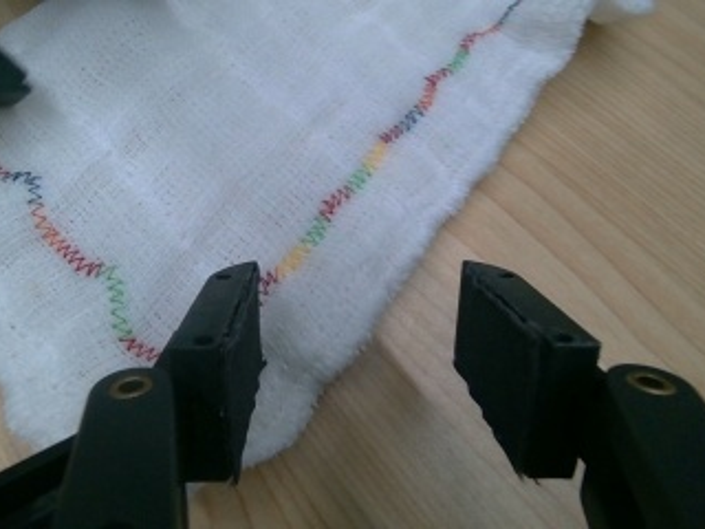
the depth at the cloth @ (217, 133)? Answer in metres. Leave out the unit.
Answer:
0.133
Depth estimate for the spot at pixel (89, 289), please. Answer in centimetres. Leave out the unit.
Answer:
9.8
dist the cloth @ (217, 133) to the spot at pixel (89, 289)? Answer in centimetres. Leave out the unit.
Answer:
5.8
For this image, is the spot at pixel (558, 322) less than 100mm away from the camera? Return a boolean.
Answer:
true
